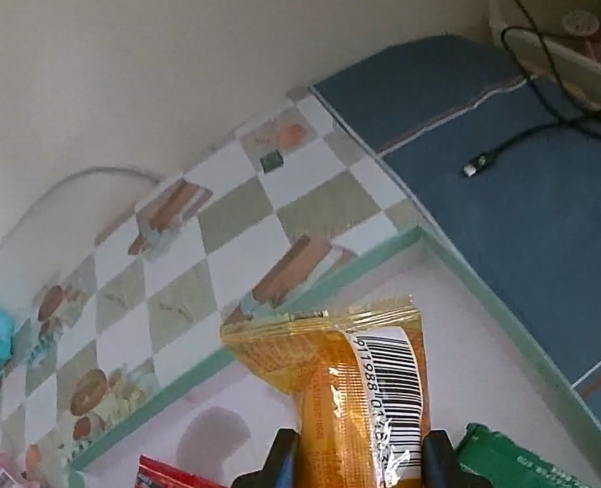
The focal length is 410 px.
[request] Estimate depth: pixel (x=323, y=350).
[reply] 0.120 m or so.
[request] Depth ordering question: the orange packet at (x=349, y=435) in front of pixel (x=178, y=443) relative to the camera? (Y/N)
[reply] Y.
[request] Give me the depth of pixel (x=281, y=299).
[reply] The depth is 0.265 m.
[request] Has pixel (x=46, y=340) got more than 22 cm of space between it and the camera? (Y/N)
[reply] Y.
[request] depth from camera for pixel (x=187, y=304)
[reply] Its depth is about 0.304 m.
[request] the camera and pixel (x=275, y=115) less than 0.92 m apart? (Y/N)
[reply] Y.
